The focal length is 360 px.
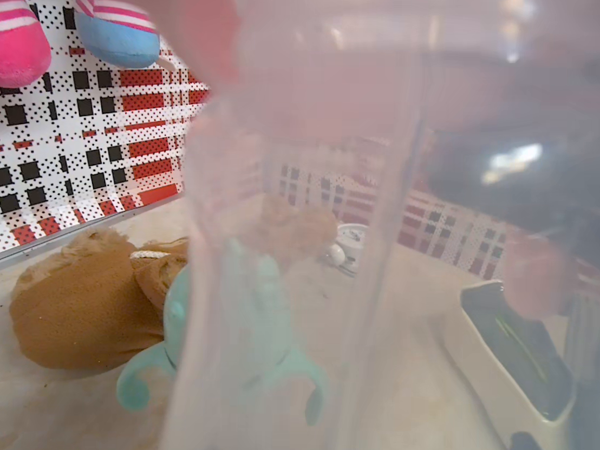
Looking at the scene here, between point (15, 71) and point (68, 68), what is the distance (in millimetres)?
168

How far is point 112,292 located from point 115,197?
34.4 centimetres

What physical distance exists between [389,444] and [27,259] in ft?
1.786

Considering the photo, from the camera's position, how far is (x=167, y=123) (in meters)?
0.684

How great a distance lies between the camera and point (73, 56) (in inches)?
21.42

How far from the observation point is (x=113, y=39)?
0.473 metres

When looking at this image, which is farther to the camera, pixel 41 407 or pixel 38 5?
pixel 38 5

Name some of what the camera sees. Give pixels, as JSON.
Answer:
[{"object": "clear bottle", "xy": [402, 323]}]

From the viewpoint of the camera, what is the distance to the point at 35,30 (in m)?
0.398

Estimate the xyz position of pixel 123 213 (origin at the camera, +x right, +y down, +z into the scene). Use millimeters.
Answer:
(-274, -14, 650)

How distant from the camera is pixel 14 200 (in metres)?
0.551

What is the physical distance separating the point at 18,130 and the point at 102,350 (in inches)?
12.61

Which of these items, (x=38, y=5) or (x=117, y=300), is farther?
(x=38, y=5)

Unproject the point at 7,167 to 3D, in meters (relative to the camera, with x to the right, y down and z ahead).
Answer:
(-0.354, -0.064, 0.533)

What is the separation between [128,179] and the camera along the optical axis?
0.662m

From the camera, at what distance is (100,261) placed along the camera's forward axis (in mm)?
359

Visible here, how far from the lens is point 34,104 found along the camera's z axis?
530mm
